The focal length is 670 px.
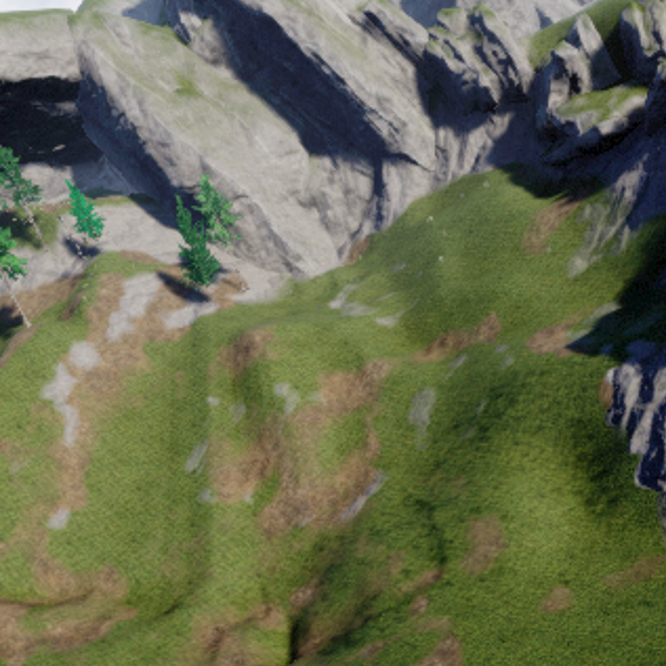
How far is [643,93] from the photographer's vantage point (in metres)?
62.5

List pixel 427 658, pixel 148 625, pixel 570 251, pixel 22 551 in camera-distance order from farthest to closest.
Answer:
pixel 570 251 → pixel 22 551 → pixel 148 625 → pixel 427 658

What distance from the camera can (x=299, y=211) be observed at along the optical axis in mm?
81890

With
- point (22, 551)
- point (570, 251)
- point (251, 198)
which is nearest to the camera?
point (22, 551)

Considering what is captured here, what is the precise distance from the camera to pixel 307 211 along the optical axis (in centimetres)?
8267

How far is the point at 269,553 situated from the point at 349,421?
41.5ft

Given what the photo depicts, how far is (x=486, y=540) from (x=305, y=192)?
184 feet

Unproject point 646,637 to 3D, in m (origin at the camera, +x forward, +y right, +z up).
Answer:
(25.98, 12.94, -12.57)

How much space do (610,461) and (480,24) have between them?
5702cm

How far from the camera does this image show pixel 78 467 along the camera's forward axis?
55.1 metres

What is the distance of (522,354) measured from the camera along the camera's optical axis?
4735cm

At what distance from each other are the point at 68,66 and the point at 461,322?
58560 mm

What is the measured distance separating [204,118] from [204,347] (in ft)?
102

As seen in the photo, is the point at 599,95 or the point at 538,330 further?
the point at 599,95

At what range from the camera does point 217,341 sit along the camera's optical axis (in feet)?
212

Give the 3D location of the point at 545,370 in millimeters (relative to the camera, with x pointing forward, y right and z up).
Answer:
(43886, 13826, -2688)

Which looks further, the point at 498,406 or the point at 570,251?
the point at 570,251

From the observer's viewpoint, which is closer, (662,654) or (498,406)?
(662,654)

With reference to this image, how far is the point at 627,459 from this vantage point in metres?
36.3

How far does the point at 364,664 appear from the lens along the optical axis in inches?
1219

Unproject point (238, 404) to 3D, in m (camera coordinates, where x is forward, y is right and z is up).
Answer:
(57.53, -8.11, -6.40)

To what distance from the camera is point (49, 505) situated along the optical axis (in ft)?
170

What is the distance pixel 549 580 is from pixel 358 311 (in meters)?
38.0
